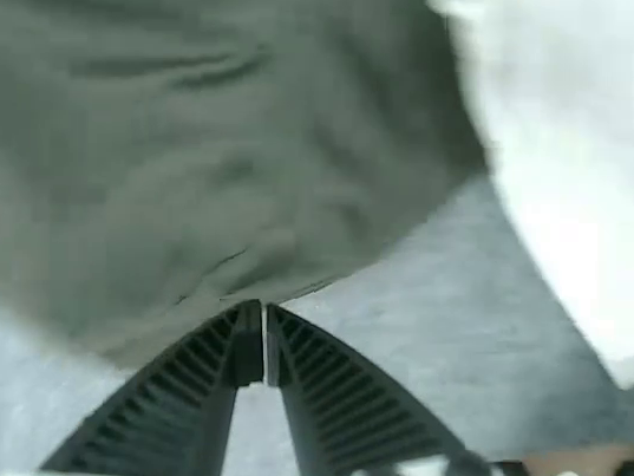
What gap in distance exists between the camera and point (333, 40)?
223mm

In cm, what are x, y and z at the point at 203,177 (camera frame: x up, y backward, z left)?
(2.7, -23.9, 5.1)

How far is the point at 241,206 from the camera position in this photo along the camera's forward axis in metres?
0.237

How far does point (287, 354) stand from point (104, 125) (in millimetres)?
177

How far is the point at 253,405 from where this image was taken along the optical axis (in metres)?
0.258

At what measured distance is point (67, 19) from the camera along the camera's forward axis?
0.237 metres

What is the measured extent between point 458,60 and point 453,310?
0.343ft

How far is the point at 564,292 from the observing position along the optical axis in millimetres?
229

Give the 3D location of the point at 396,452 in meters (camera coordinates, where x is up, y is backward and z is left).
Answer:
(-0.033, -0.085, -0.012)

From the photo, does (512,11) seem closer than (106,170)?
Yes

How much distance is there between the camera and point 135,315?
0.764 ft

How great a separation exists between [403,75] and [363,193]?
52 mm

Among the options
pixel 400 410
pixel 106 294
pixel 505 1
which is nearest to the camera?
pixel 400 410

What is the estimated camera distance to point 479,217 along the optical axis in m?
0.228

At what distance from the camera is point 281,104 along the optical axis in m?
0.230

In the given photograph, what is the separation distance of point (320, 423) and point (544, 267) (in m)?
0.166

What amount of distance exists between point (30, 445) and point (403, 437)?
268mm

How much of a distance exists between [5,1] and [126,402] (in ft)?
0.744

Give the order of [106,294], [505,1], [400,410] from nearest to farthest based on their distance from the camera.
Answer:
1. [400,410]
2. [505,1]
3. [106,294]

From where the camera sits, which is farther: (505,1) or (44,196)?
(44,196)

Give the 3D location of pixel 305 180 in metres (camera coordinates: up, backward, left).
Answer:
(0.025, -0.234, 0.005)

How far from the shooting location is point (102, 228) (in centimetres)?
24.0

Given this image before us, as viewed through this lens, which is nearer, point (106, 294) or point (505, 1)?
point (505, 1)
